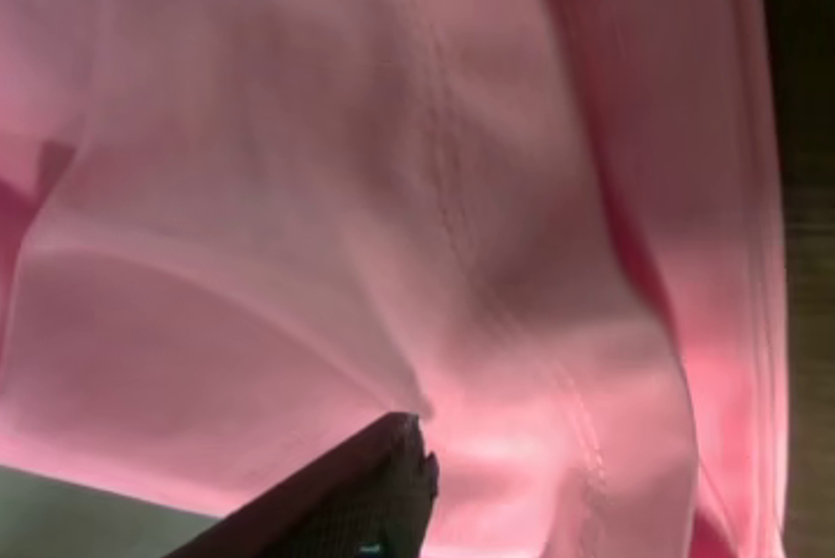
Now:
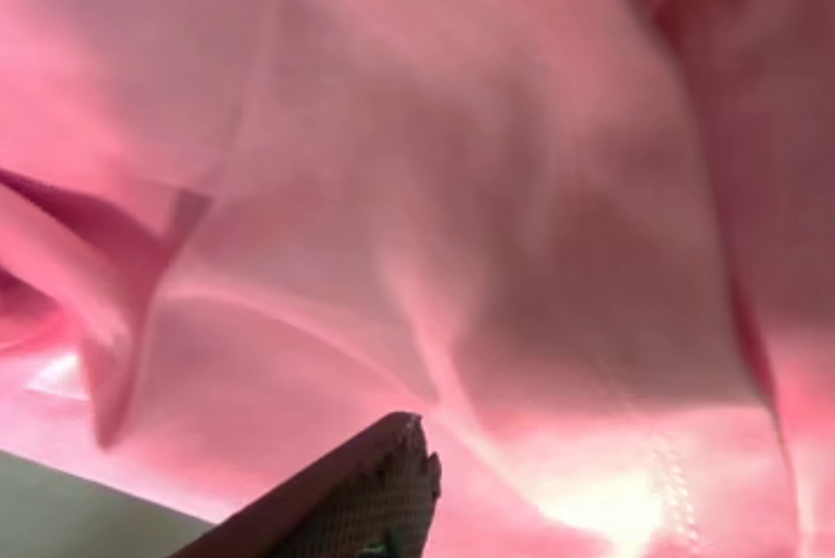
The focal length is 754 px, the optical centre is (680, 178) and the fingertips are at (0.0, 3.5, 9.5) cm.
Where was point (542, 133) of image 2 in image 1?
[405, 47]
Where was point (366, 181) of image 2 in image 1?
[232, 116]
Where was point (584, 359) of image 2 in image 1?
[470, 287]
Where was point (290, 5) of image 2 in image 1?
out of view
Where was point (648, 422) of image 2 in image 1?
[543, 347]
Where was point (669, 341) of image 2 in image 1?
[549, 256]
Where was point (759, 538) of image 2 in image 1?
[661, 456]
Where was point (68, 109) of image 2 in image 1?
out of view
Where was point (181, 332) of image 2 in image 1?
[49, 289]
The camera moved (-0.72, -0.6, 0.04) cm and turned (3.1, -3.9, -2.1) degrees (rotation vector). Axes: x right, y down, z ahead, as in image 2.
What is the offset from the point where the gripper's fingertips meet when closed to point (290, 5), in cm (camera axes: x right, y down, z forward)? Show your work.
In image 1: out of view, so can't triangulate
Depth by eye ≈ 9.2 cm
Right of the camera = (x - centre x) · depth / focal length = (290 - 680) · 9.2 / 754 = -4.8 cm
Down from the camera = (y - centre y) · depth / focal length = (5 - 178) · 9.2 / 754 = -2.1 cm
From the fingertips = (right, down, depth) - fingertips = (-4.8, -2.1, 9.2) - (0.0, 3.5, 9.5) = (-4.8, -5.6, -0.3) cm
Between the fingers? no
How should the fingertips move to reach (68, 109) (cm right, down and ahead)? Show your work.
In image 1: out of view, so can't triangulate
Depth by eye ≈ 11.2 cm
Right of the camera = (x - centre x) · depth / focal length = (68 - 680) · 11.2 / 754 = -9.1 cm
Down from the camera = (y - centre y) · depth / focal length = (109 - 178) · 11.2 / 754 = -1.0 cm
From the fingertips = (right, down, depth) - fingertips = (-9.1, -1.0, 11.2) - (0.0, 3.5, 9.5) = (-9.1, -4.5, 1.7) cm
Between the fingers? no
